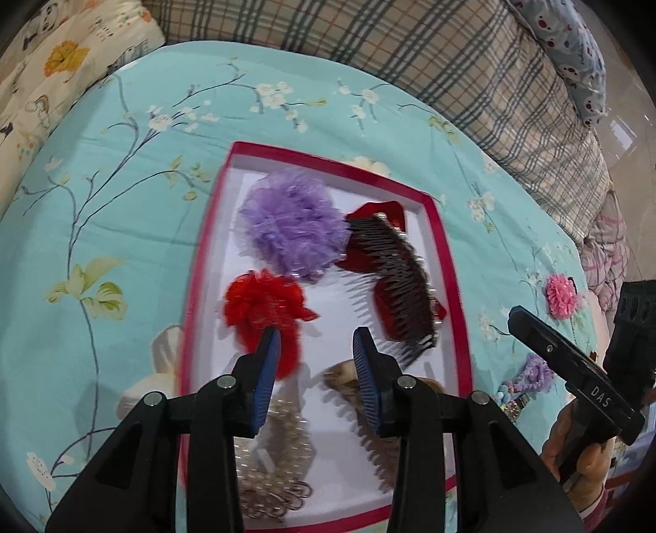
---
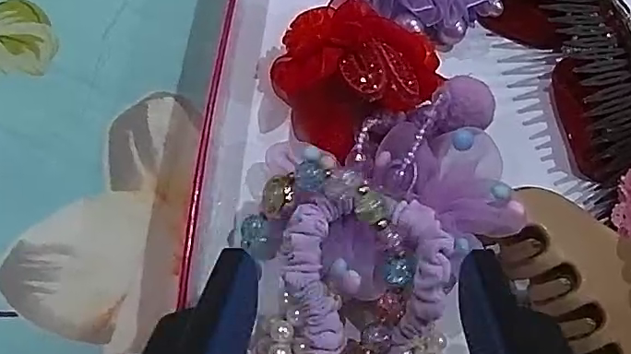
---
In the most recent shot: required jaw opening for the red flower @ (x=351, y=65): 4.2 centimetres.
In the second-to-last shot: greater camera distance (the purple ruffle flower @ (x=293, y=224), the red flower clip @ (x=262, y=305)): The purple ruffle flower.
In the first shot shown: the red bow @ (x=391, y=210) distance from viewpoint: 22.3 centimetres.
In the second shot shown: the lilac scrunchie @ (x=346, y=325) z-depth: 13.7 centimetres.
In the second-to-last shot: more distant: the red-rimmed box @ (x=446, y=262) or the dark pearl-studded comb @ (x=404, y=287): The red-rimmed box.
